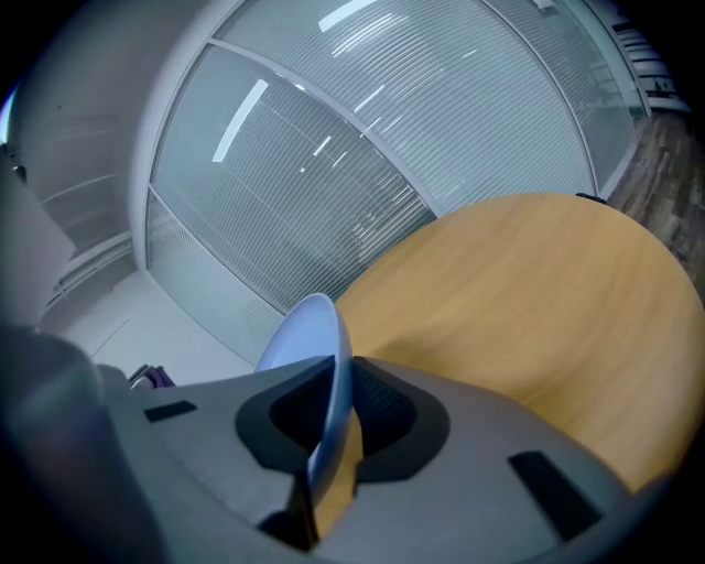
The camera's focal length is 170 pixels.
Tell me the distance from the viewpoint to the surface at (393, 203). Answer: About 68.6 cm from the camera.
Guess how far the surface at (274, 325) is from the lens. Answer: About 116.9 cm.
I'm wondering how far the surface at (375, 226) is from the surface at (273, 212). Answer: Looks like 50.7 cm.
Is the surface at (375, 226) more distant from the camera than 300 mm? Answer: yes
